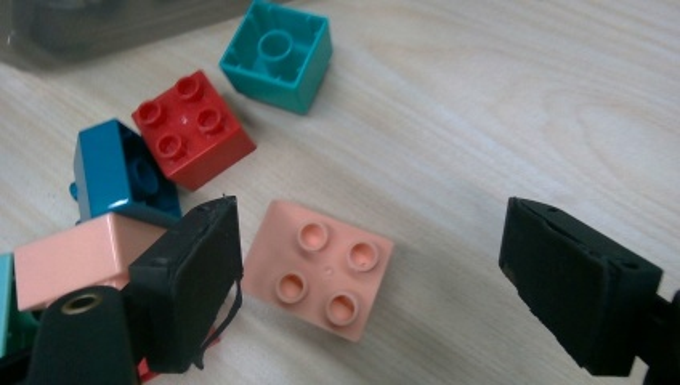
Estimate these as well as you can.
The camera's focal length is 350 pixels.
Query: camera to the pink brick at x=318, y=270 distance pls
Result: 109 millimeters.
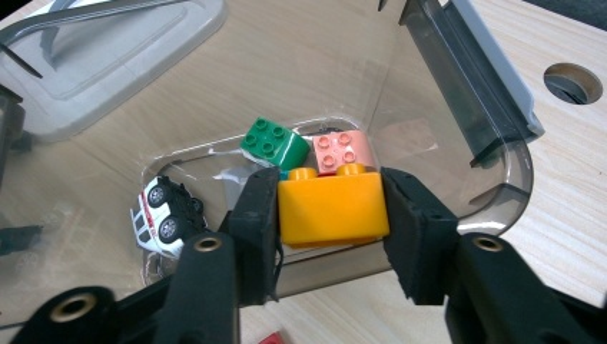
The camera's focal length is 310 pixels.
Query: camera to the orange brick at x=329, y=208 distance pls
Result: 93 millimeters.
